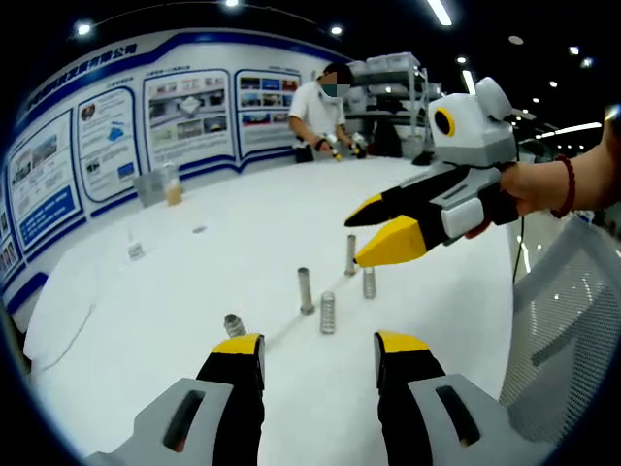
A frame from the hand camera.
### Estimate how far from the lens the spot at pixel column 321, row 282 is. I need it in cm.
27.1 cm, roughly.

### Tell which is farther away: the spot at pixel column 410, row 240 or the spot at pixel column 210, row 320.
The spot at pixel column 210, row 320 is more distant.

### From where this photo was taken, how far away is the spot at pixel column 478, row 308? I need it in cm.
That's 19.1 cm.

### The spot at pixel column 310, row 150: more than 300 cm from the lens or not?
No.

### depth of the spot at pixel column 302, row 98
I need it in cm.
It's roughly 125.3 cm from the lens.

